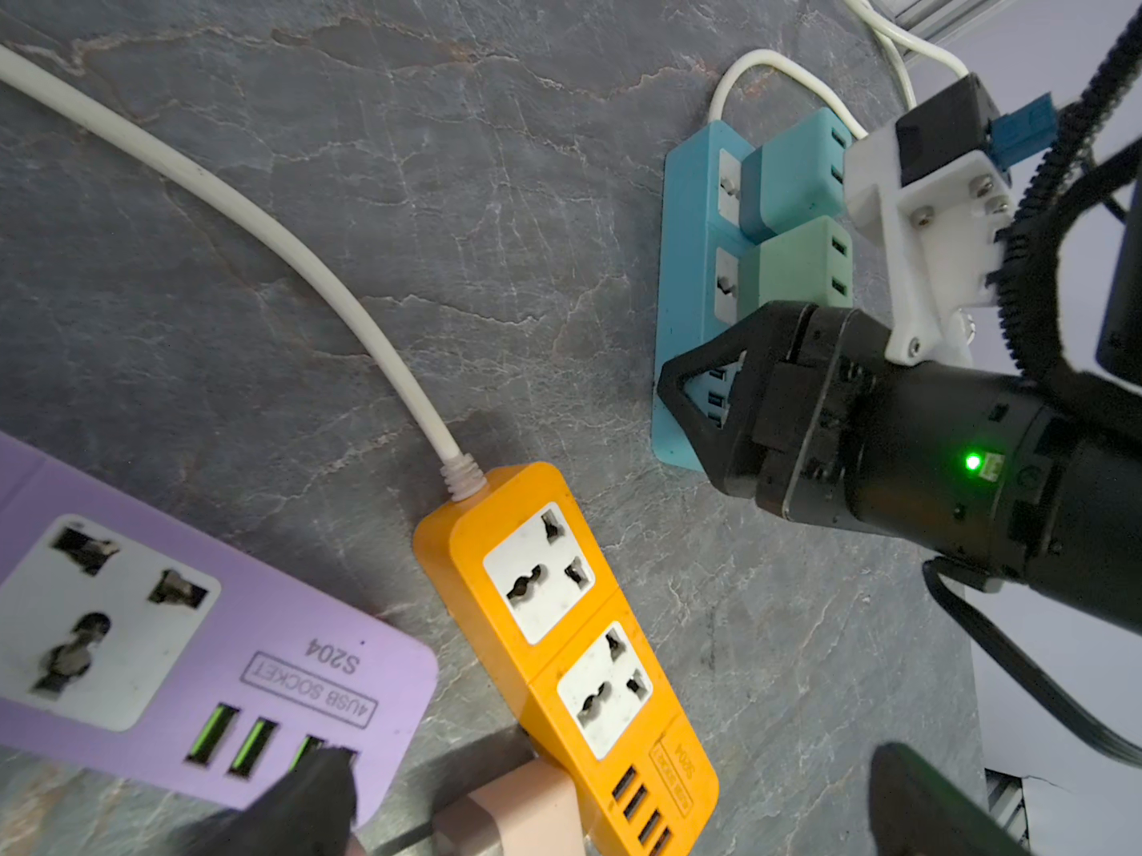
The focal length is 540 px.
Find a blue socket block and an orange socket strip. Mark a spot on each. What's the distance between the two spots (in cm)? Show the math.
Blue socket block: pixel (794, 171), depth ~ 24.8 cm
Orange socket strip: pixel (506, 548), depth ~ 17.7 cm
Gap in the image plane ~ 19.4 cm
Depth gap = 24.8 - 17.7 = 7.1 cm
Total distance = sqrt(gap in the image plane**2 + depth gap**2) = sqrt(19.4**2 + 7.1**2) = 20.7 cm
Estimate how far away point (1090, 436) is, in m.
0.136
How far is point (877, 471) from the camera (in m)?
0.173
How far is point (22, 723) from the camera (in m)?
0.108
